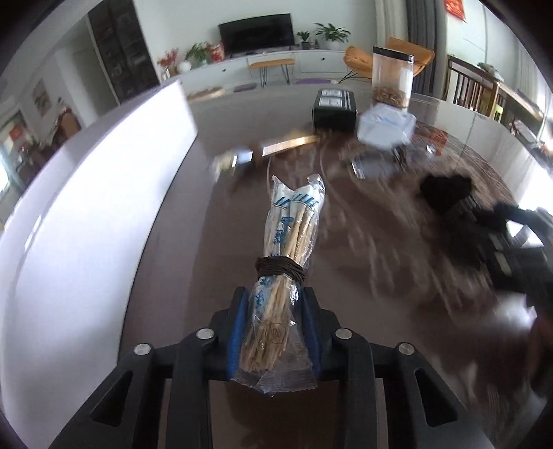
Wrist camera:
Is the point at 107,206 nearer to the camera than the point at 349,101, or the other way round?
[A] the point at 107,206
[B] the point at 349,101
[A] the point at 107,206
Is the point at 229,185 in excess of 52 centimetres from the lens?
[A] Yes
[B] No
[B] No
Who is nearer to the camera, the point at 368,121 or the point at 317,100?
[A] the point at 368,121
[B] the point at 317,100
[A] the point at 368,121
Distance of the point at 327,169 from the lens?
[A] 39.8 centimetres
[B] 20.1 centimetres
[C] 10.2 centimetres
[B] 20.1 centimetres
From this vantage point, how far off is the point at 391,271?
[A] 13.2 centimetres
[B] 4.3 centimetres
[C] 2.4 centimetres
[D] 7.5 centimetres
[A] 13.2 centimetres
